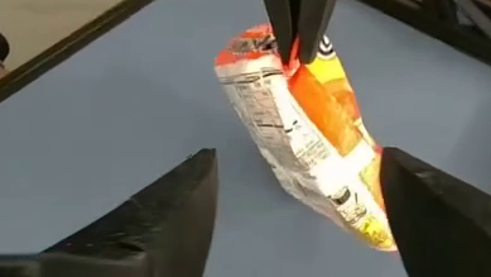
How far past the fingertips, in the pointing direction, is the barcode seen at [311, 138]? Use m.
0.047 meters.
